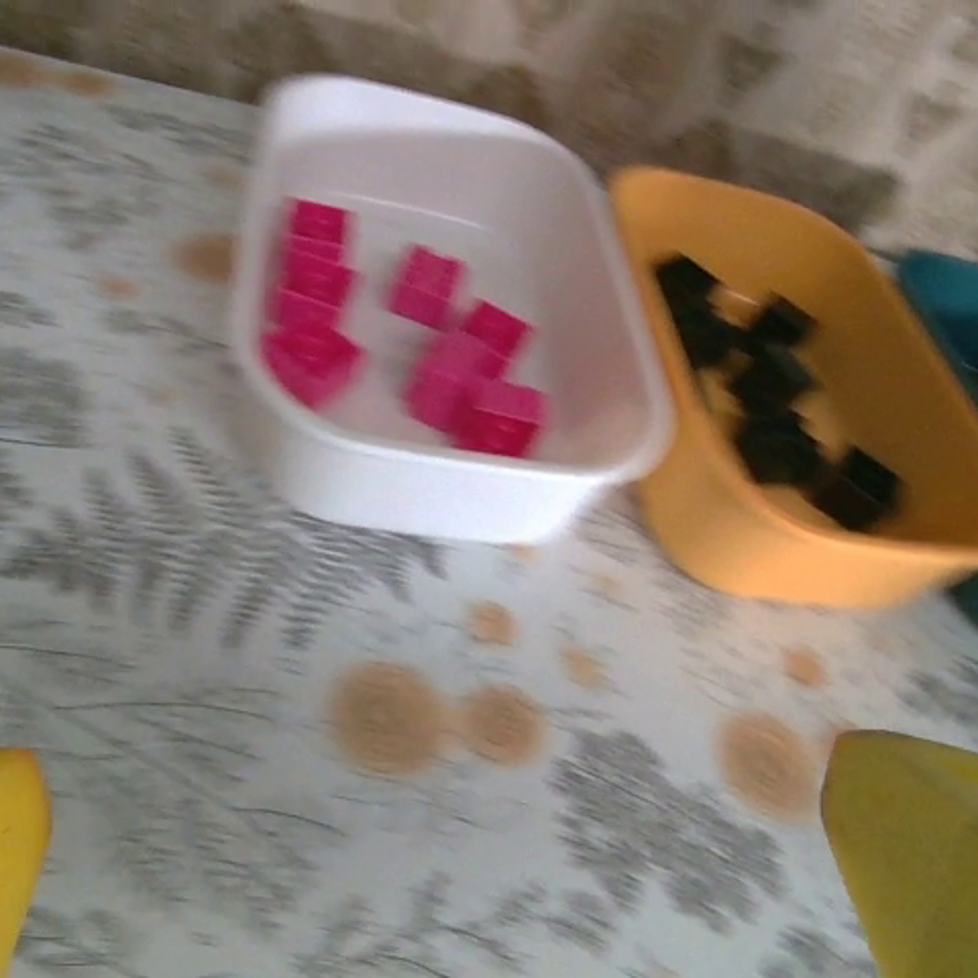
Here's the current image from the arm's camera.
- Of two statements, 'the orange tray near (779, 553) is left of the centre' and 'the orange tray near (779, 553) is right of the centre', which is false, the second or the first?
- The first
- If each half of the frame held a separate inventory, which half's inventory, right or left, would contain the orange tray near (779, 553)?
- Right
